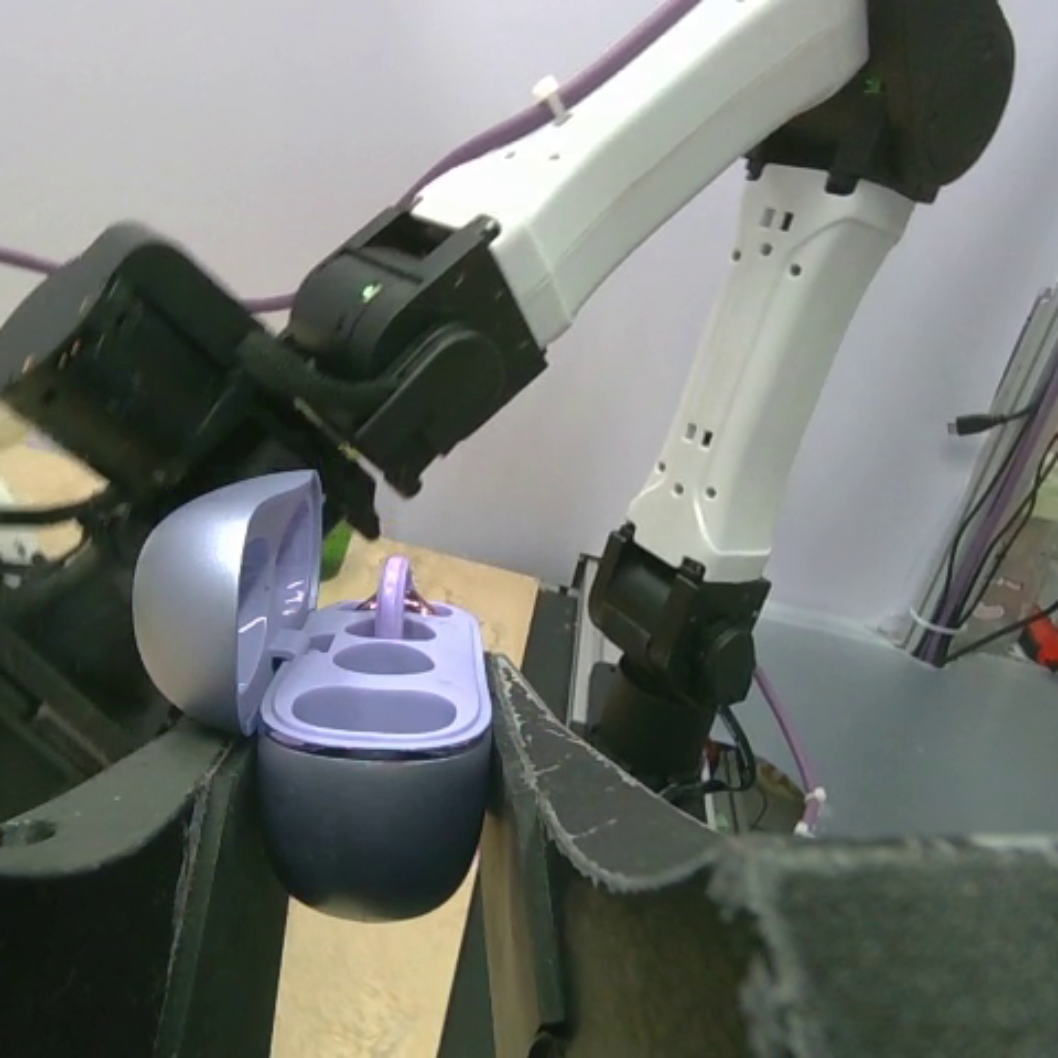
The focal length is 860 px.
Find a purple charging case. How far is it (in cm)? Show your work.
Pixel: (371, 726)
Opposite edges: (214, 494), (461, 880)
Size in the image = sqrt((461 - 214)^2 + (880 - 494)^2) = 458 px
Real size: about 5.3 cm
Depth = focal length * real size / size in the image = 860 * 5.3 / 458 = 10.0 cm
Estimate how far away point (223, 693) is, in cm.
9.0
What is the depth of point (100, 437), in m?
0.243
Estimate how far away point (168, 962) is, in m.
0.072
